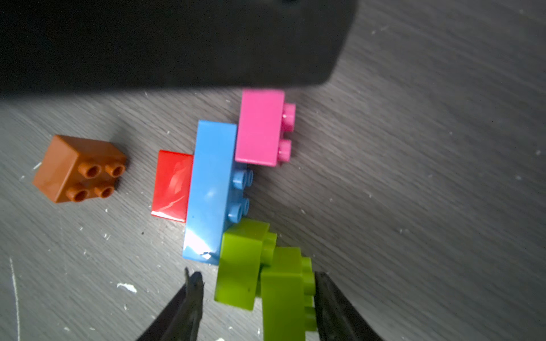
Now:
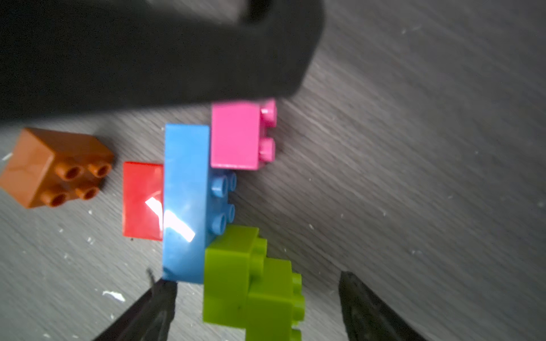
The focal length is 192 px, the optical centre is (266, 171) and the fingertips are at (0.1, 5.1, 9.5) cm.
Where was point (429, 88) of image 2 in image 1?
[401, 79]
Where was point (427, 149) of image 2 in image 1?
[404, 133]
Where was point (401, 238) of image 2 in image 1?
[388, 218]
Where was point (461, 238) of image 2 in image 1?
[445, 214]
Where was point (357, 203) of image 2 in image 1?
[344, 187]
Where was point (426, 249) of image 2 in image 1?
[413, 227]
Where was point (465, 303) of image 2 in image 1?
[456, 279]
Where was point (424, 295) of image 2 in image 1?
[415, 272]
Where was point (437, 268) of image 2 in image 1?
[425, 245]
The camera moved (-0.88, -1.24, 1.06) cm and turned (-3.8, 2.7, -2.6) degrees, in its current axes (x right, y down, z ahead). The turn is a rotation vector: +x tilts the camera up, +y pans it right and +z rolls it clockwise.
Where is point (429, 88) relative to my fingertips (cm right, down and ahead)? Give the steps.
Same point in image 1: (401, 79)
Lens distortion: small
With the camera's turn undone = (401, 79) rotated by (3.8, -2.7, 2.6) degrees = (396, 72)
Disparity in x = 396 - 429 = -33 px
Pixels from centre = 396 - 266 = 130 px
Depth = (focal length × move right - pixels from centre × move ahead) / disparity = (192 × (-0.88) - 130 × 1.06) / (-33) = (-168.96 - 137.8) / (-33) = -306.76 / (-33) = 9.3 cm
Right of the camera ≈ 8.0 cm
Down from the camera ≈ -3.8 cm
From the fingertips = (right, down, depth) - fingertips = (8.0, -3.8, 9.3) - (0.1, 5.1, 9.5) = (7.9, -8.9, -0.2) cm
Would the fingertips close on that exact spot? no
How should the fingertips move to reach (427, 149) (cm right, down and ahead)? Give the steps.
Same point in image 1: (404, 133)
Lens distortion: small
With the camera's turn undone = (404, 133) rotated by (3.8, -2.7, 2.6) degrees = (394, 127)
Disparity in x = 394 - 427 = -33 px
Pixels from centre = 394 - 266 = 128 px
Depth = (focal length × move right - pixels from centre × move ahead) / disparity = (192 × (-0.88) - 128 × 1.06) / (-33) = (-168.96 - 135.68) / (-33) = -304.64 / (-33) = 9.2 cm
Right of the camera = (x - centre x) × depth / focal length = (427 - 266) × 9.2 / 192 = 7.7 cm
Down from the camera = (y - centre y) × depth / focal length = (149 - 171) × 9.2 / 192 = -1.1 cm
From the fingertips = (right, down, depth) - fingertips = (7.7, -1.1, 9.2) - (0.1, 5.1, 9.5) = (7.6, -6.2, -0.3) cm
Would the fingertips close on that exact spot? no
